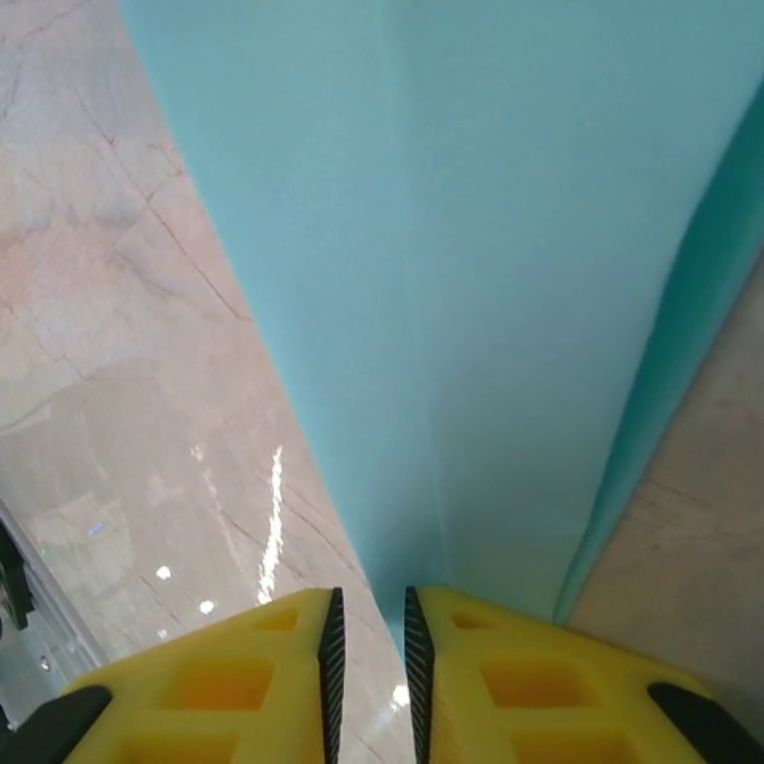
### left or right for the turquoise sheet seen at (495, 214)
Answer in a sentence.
Relative to the gripper, the turquoise sheet seen at (495, 214) is on the right.

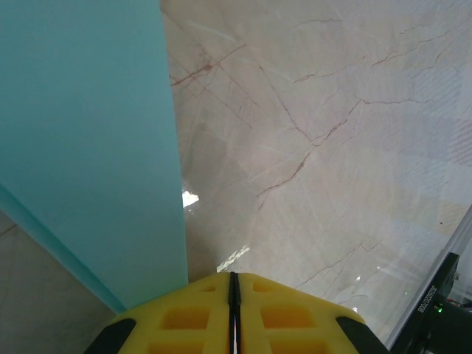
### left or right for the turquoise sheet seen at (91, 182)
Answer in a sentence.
Relative to the gripper, the turquoise sheet seen at (91, 182) is on the left.

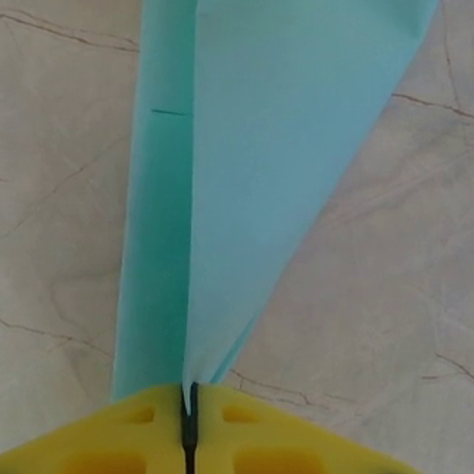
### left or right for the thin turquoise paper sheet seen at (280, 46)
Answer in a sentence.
Relative to the gripper, the thin turquoise paper sheet seen at (280, 46) is on the right.

